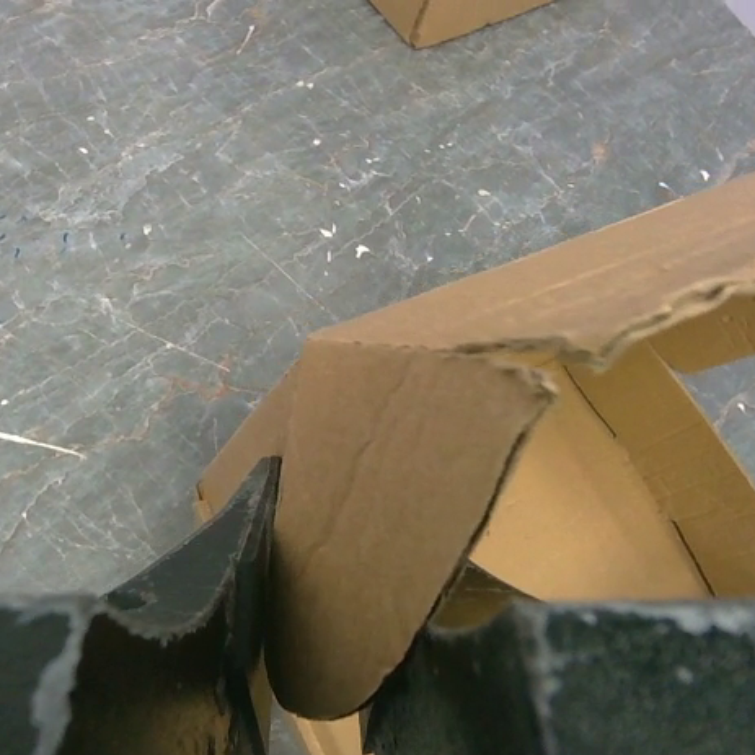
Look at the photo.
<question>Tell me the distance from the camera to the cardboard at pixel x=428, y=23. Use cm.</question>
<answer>about 47 cm</answer>
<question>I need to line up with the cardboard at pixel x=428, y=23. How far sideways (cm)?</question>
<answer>right 9 cm</answer>
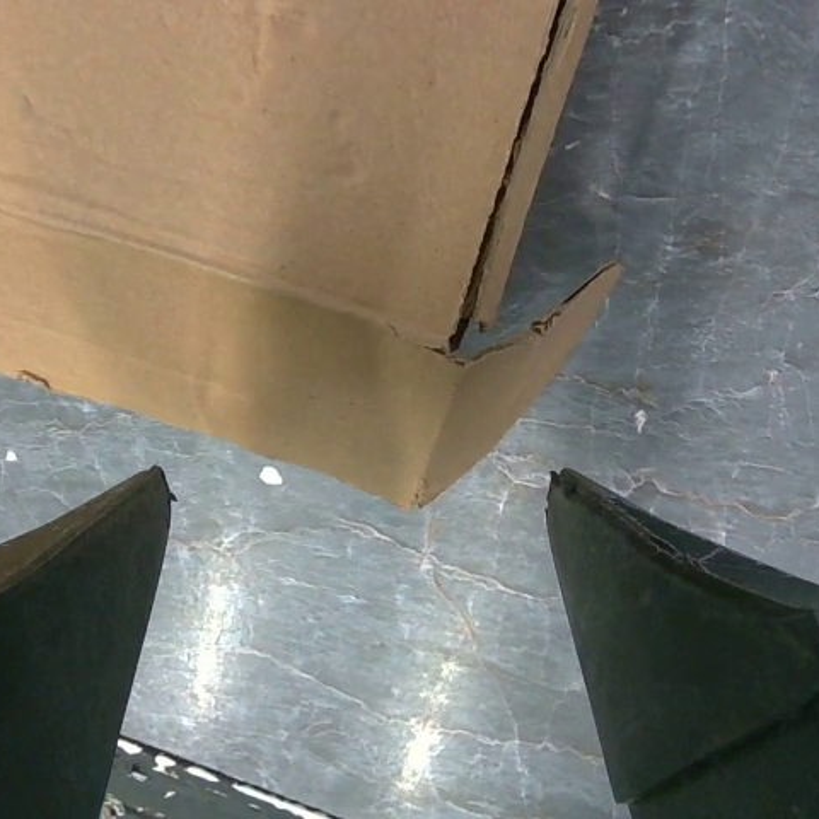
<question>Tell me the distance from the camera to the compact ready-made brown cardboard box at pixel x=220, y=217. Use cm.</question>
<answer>about 12 cm</answer>
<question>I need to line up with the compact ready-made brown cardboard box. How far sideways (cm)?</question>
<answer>left 2 cm</answer>
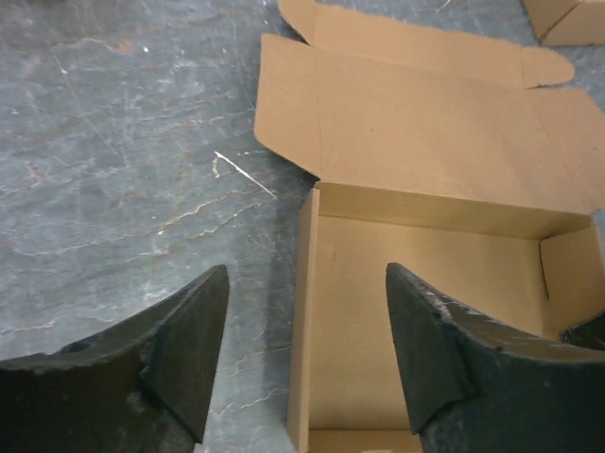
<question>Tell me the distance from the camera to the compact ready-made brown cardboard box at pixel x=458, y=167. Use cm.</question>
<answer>about 32 cm</answer>
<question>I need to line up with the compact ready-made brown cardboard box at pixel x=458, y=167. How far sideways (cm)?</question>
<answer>right 14 cm</answer>
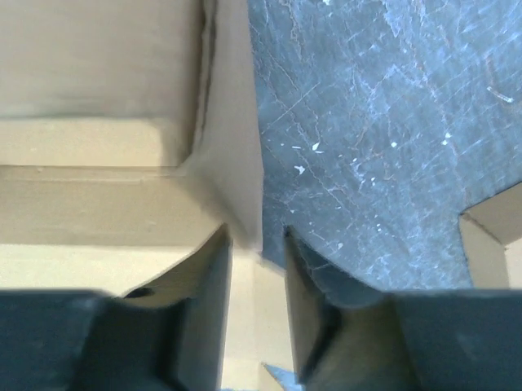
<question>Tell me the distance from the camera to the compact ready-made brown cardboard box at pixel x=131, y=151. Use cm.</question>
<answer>about 23 cm</answer>
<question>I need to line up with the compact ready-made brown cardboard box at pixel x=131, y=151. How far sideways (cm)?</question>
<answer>left 9 cm</answer>
